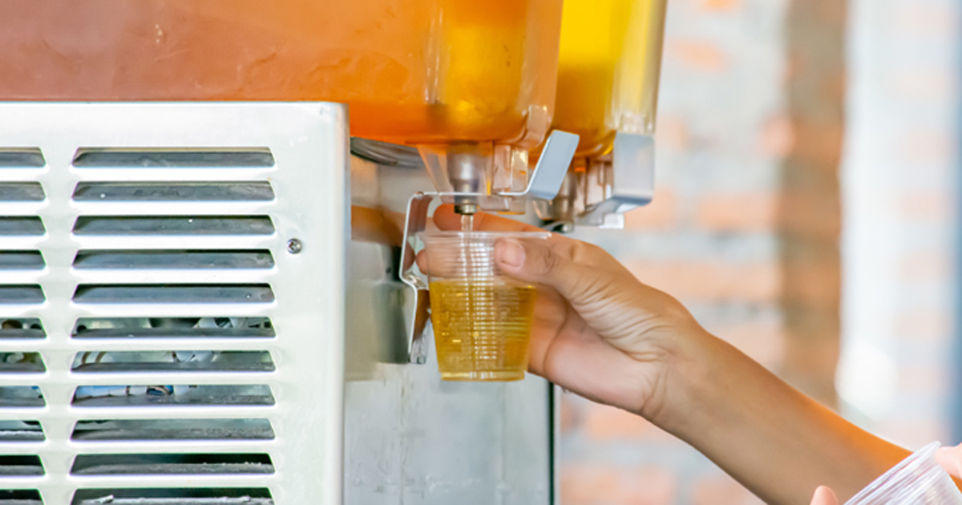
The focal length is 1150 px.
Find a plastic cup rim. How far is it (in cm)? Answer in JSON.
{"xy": [483, 235], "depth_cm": 64.8}
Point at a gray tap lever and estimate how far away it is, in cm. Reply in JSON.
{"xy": [550, 167], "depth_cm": 61.6}
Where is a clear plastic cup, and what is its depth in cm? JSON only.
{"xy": [478, 307], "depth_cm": 64.4}
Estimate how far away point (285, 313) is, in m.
0.541
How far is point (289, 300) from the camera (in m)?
0.542
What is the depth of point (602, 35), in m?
0.698
